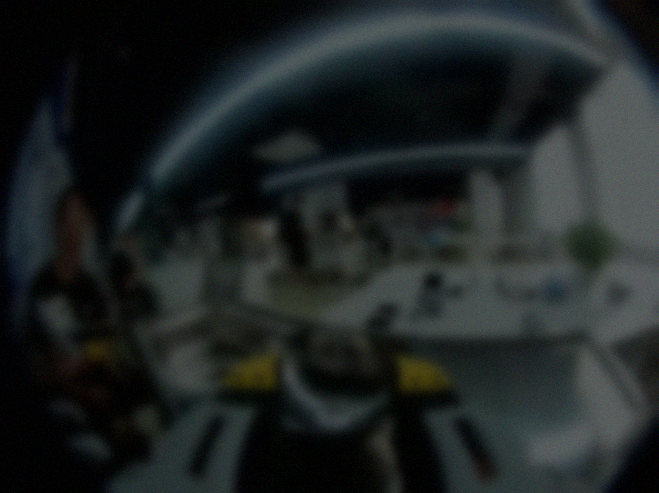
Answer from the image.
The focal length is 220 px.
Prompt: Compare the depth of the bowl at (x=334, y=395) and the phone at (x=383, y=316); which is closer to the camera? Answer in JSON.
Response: {"estimate": "bowl"}

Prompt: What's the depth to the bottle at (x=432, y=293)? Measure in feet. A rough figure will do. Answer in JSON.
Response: {"estimate_ft": 2}

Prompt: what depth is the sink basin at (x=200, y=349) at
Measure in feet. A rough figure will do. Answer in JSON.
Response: {"estimate_ft": 2}

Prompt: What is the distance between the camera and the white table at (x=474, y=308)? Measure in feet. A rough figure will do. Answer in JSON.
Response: {"estimate_ft": 2}

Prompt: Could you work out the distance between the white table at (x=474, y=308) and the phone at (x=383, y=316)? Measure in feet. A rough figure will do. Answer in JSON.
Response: {"estimate_ft": 1}

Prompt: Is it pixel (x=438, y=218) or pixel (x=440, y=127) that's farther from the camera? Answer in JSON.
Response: {"estimate": "pixel (x=438, y=218)"}

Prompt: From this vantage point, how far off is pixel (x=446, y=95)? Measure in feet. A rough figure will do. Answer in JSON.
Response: {"estimate_ft": 7}

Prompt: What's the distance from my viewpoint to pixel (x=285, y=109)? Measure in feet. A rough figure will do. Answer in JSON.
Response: {"estimate_ft": 8}

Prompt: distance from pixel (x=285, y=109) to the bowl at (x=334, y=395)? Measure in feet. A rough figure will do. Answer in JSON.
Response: {"estimate_ft": 10}

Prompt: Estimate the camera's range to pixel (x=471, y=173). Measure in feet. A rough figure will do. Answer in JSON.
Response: {"estimate_ft": 14}

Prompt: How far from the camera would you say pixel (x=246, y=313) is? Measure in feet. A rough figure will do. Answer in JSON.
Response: {"estimate_ft": 2}

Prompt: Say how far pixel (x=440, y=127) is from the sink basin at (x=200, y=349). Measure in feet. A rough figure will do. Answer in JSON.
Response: {"estimate_ft": 14}

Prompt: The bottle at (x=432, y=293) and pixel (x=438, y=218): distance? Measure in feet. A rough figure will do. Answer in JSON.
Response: {"estimate_ft": 16}

